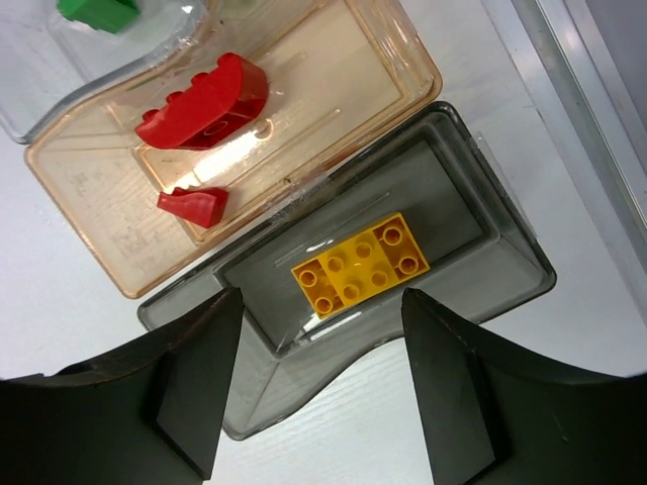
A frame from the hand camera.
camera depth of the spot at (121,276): 17.9 centimeters
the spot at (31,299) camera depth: 27.1 centimeters
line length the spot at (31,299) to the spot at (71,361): 5.1 centimeters
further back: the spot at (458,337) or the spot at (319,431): the spot at (319,431)
